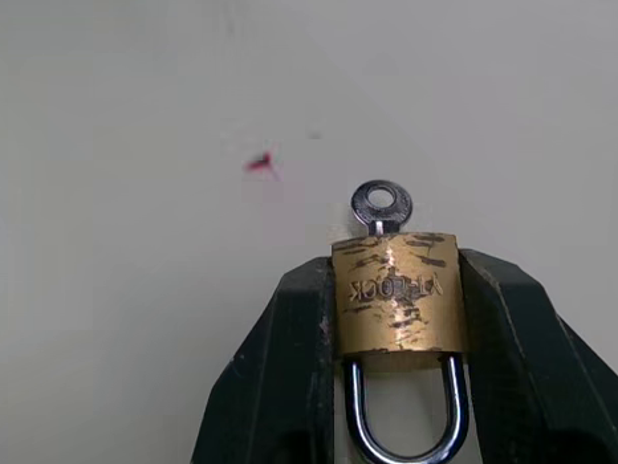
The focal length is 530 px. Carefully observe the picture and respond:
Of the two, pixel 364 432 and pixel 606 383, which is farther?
pixel 364 432

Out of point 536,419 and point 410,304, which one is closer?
point 536,419

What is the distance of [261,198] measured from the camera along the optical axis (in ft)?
0.39

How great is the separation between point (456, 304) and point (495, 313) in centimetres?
1.6

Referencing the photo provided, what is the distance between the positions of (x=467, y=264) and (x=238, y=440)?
5.0 cm

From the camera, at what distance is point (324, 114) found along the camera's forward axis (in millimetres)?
134

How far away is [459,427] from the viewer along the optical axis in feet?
0.28

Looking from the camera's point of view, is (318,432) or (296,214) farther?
(296,214)

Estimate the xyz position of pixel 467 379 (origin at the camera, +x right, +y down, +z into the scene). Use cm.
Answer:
(2.9, 2.7, 9.4)

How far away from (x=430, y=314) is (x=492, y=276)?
1.2 centimetres

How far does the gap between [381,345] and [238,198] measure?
0.164ft

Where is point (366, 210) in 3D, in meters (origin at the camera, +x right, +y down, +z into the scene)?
(0.012, -0.005, 0.108)

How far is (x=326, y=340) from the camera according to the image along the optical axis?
0.254ft

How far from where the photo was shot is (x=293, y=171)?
4.91 inches

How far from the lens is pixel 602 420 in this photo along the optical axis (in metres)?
0.06

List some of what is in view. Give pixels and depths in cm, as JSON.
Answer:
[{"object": "brass padlock", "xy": [397, 293], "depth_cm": 8.9}, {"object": "silver key", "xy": [381, 204], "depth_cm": 11.1}]

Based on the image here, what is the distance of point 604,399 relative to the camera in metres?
0.06

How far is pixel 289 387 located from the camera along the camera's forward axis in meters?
0.07
